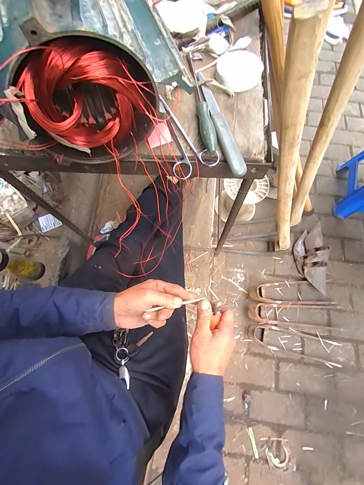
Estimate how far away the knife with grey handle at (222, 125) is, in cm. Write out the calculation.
Edge pixels: (197, 74), (242, 177)
True span ≈ 18.5 cm
Span in pixels = √((242 − 197)² + (177 − 74)²) = 112 px
Focal length ≈ 220 px
Distance = focal length × true span / span in pixels = 220 × 18.5 / 112 = 36.3 cm
